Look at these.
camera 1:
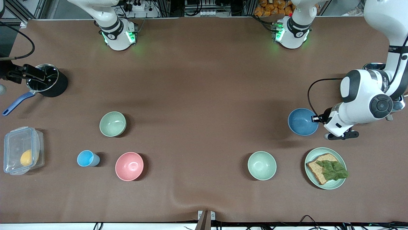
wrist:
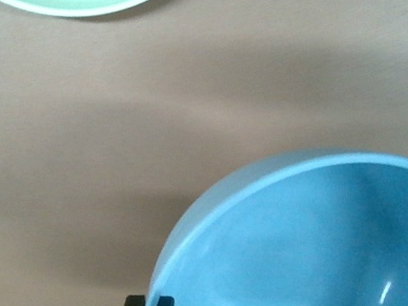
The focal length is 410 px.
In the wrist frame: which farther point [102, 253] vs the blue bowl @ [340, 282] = Point [102, 253]
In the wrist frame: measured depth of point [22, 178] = 0.270 metres
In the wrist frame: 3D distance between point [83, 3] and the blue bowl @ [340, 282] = 0.200 metres
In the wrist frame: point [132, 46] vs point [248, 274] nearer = Point [248, 274]
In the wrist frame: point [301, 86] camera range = 0.265 metres
